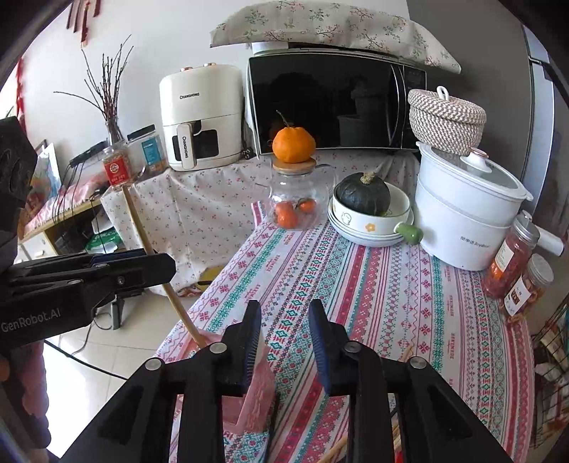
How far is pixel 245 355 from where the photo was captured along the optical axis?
0.078m

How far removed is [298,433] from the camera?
0.565 feet

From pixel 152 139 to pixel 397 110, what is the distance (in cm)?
65.9

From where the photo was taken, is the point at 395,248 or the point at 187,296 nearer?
the point at 395,248

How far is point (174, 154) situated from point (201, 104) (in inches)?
6.07

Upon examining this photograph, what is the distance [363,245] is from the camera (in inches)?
14.67

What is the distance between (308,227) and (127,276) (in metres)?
0.369

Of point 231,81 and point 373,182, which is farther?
point 231,81

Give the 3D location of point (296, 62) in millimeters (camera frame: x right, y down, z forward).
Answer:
(21, -393, 334)

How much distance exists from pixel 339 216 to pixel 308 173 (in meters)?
0.098

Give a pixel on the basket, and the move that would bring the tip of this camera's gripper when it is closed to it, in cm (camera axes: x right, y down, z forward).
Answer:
[256,392], offset (-2.4, 7.5, 1.6)

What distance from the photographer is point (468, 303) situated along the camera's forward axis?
10.12 inches

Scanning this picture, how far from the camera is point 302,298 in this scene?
1.020 ft

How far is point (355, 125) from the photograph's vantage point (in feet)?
1.464

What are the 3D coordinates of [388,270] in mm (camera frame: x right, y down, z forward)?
(170, 32, 336)

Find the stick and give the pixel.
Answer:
(149, 249)

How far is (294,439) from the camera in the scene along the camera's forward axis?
0.548ft

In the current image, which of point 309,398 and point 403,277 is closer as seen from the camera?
point 309,398

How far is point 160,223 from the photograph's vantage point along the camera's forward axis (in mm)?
581
